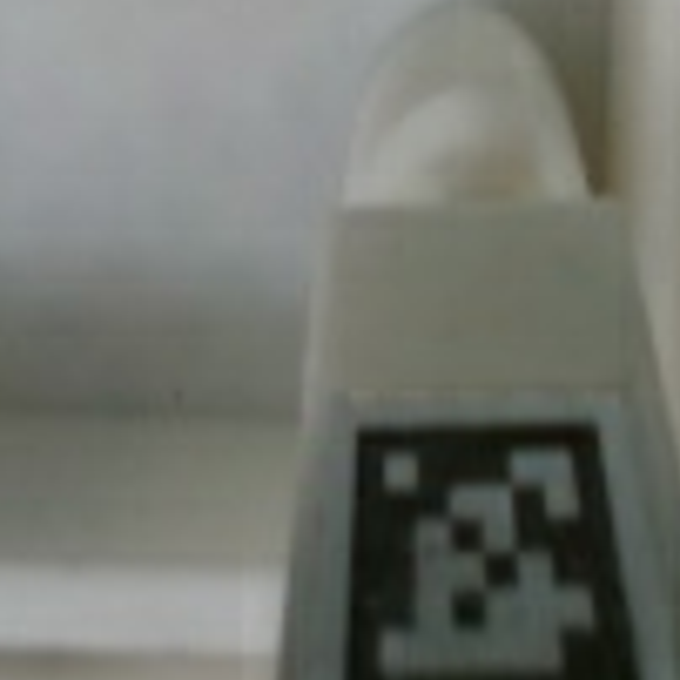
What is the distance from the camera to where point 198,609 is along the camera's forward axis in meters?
0.14

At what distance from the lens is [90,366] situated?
0.16 metres

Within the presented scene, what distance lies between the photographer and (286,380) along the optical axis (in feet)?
0.52

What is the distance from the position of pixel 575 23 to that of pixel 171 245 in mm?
60

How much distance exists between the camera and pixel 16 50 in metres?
0.15

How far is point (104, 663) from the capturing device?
0.14m

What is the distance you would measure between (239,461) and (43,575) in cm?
2.8

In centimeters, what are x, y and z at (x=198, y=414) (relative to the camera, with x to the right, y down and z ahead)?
(-2.1, 0.6, 15.9)

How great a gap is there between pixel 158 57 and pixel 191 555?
3.9 cm

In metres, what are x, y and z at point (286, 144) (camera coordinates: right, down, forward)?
(-0.008, -0.015, 0.149)

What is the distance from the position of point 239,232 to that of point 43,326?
0.03 m

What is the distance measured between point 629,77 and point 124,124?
0.07m

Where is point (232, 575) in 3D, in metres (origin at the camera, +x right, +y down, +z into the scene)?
(-0.013, 0.017, 0.135)

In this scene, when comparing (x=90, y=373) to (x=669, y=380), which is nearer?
(x=669, y=380)

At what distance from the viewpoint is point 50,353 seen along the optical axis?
0.16 meters

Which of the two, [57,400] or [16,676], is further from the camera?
[57,400]

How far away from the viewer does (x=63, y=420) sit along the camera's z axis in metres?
0.16

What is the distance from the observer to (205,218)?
153mm

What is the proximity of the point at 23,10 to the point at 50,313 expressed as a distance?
25 millimetres

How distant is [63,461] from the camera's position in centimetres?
15.2
